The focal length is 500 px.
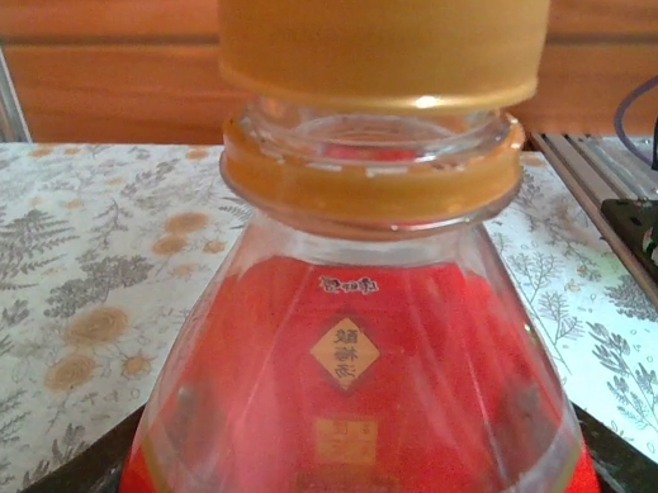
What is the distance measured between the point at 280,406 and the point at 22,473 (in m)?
0.266

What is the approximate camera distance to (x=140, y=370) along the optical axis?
1.003 feet

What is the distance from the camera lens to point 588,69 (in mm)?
595

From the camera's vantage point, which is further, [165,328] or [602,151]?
[602,151]

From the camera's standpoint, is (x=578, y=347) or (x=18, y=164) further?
(x=18, y=164)

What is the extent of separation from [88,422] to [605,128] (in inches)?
26.10

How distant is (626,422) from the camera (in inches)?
10.26

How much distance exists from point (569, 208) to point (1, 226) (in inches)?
21.17

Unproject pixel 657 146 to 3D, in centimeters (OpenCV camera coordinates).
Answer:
(22.7, -6.9, 32.8)

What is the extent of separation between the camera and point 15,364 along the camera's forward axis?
31.4cm

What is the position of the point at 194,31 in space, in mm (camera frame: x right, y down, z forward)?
(-169, -271, 615)

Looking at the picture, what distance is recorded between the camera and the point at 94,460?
68 mm

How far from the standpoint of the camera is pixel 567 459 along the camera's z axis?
0.219ft

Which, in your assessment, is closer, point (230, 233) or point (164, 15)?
point (230, 233)

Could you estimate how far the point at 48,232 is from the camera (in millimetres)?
455

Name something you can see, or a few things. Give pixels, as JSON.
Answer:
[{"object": "golden-brown cap", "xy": [386, 17]}]

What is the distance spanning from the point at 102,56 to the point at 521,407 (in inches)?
28.62

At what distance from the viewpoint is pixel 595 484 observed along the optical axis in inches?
2.38
